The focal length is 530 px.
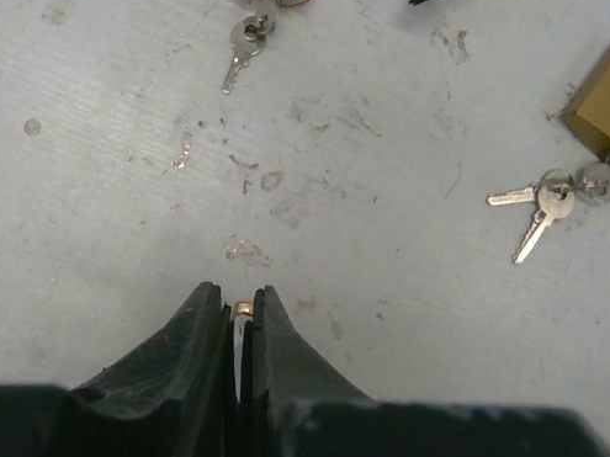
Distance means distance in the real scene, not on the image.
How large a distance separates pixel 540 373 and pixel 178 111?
0.20 meters

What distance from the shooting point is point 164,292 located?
8.59 inches

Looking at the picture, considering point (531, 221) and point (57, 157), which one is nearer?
point (57, 157)

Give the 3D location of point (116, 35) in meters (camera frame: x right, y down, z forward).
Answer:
(-0.078, -0.080, 0.213)

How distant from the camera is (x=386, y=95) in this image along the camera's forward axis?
24.0cm

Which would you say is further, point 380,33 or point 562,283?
point 562,283

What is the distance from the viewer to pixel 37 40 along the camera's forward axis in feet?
0.68

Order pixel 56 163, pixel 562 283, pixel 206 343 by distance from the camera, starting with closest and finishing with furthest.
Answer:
pixel 206 343 < pixel 56 163 < pixel 562 283

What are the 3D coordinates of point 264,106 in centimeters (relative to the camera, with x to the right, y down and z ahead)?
(-1.8, -5.2, 22.7)

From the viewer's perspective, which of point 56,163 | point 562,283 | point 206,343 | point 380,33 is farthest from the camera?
point 562,283

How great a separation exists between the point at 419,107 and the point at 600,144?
86mm

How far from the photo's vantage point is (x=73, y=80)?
0.686ft

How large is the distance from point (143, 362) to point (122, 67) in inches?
6.50

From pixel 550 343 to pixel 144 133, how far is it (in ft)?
0.68

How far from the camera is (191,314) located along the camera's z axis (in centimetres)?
10.9

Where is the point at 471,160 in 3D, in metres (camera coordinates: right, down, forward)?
(0.075, -0.031, 0.249)

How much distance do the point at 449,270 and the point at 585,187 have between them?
0.07 metres

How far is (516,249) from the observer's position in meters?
0.26

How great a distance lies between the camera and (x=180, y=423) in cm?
6.3

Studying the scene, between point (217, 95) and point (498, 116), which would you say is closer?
point (217, 95)

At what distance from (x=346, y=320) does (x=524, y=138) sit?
11.8 cm

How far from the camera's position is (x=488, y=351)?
25.2 centimetres

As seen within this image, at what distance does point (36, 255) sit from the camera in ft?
0.68
